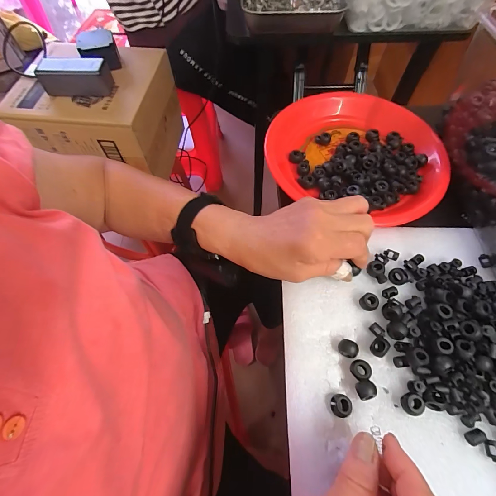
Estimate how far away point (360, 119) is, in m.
0.364
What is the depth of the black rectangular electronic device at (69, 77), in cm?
56.7
